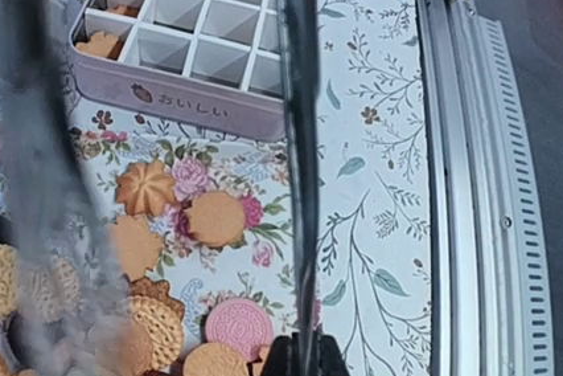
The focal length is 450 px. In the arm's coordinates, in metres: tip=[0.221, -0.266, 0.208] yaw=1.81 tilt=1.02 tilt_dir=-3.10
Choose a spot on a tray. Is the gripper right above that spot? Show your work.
Tray: at (198, 58)
Going straight down, the gripper lands at: (213, 363)
Gap right in the picture ~ -0.030 m
Gap up in the picture ~ 0.209 m
Picture right, in the arm's axes = (cos(yaw), sin(yaw)) = (cos(1.81), sin(1.81)) = (-0.237, 0.972)
Picture up, in the arm's axes = (-sin(yaw), cos(yaw)) = (-0.972, -0.237)
Move = gap right * picture right + gap up * picture up = -0.030 * (-0.237, 0.972) + 0.209 * (-0.972, -0.237) = (-0.196, -0.079) m
New position = tip + move = (0.221, -0.266) + (-0.196, -0.079) = (0.025, -0.345) m
Length of the move = sqrt((-0.196)**2 + (-0.079)**2) = 0.211 m
Lined up (within 0.02 m)? 0.211 >= 0.02, so no
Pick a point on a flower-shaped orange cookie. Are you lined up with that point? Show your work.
Flower-shaped orange cookie: at (146, 187)
Going straight down, the gripper lands at: (213, 363)
Gap right in the picture ~ -0.053 m
Gap up in the picture ~ 0.112 m
Picture right, in the arm's axes = (cos(yaw), sin(yaw)) = (cos(1.81), sin(1.81)) = (-0.237, 0.972)
Picture up, in the arm's axes = (-sin(yaw), cos(yaw)) = (-0.972, -0.237)
Move = gap right * picture right + gap up * picture up = -0.053 * (-0.237, 0.972) + 0.112 * (-0.972, -0.237) = (-0.096, -0.078) m
New position = tip + move = (0.221, -0.266) + (-0.096, -0.078) = (0.125, -0.344) m
Length of the move = sqrt((-0.096)**2 + (-0.078)**2) = 0.124 m
Lined up (within 0.02 m)? 0.124 >= 0.02, so no
